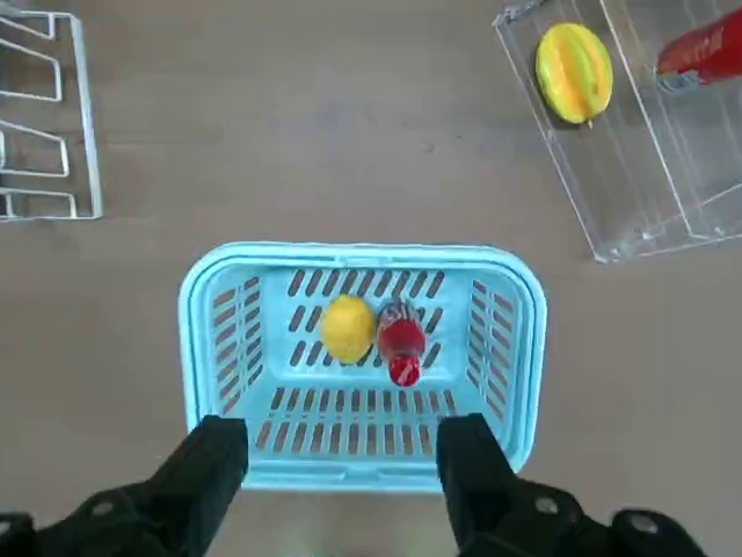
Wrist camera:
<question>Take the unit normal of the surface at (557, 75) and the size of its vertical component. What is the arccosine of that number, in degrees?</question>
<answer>22°</answer>
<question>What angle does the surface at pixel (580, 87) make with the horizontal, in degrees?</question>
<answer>53°</answer>
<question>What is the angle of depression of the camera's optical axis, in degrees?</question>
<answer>79°</answer>
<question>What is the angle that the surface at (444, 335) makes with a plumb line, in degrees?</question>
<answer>89°</answer>
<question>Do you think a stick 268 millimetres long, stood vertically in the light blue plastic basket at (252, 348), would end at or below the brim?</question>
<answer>nope</answer>
